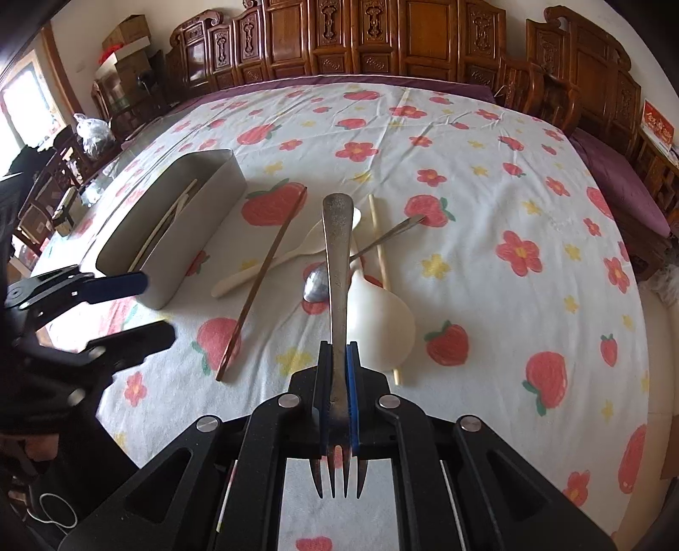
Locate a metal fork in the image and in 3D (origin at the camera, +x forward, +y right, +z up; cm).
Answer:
[338, 254], at (14.2, 0.0, 1.7)

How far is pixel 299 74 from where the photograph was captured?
39.95 inches

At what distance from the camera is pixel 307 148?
13.51 inches

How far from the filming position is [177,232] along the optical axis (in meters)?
0.222

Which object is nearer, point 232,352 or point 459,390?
point 459,390

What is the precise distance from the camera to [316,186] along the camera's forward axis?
0.956 feet

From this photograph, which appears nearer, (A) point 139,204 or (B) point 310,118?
(A) point 139,204

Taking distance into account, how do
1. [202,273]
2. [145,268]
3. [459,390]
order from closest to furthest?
[459,390]
[145,268]
[202,273]

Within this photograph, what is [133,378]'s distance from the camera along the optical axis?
7.52 inches

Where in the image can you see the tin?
(195,237)

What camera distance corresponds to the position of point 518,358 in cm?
16.6

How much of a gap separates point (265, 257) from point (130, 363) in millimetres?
166

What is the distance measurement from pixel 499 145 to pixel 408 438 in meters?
0.444

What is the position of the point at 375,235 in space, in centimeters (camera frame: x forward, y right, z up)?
(24.2, 3.6, 4.8)

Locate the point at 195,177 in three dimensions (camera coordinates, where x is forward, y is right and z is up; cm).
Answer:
(33.1, -21.8, 16.5)

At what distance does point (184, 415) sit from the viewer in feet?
0.564

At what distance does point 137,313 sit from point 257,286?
157 millimetres

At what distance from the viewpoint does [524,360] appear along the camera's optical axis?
164 millimetres

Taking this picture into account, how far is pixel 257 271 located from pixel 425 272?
15.2 cm
